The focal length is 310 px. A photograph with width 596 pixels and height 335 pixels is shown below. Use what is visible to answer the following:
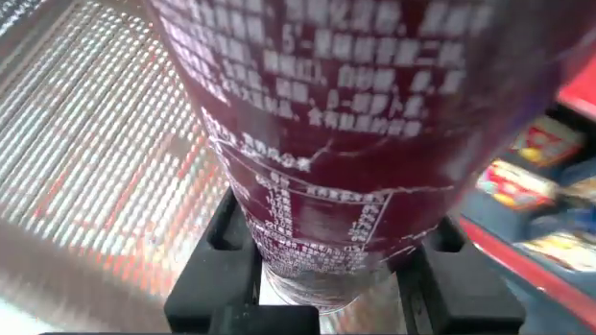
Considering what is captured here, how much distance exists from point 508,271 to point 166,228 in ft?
2.052

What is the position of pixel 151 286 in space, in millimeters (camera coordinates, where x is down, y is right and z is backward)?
(120, -148, -312)

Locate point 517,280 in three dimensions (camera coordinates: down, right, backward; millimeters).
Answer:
(219, 425, -598)

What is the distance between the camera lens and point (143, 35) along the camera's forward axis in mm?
381

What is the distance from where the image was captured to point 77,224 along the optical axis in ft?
1.047

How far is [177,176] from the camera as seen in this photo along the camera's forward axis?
1.099 feet

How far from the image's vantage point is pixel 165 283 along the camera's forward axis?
0.313 metres

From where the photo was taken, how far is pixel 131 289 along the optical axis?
309mm

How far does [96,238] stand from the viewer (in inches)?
12.67

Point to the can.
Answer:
(338, 138)

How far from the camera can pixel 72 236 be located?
318mm

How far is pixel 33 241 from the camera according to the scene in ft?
1.020
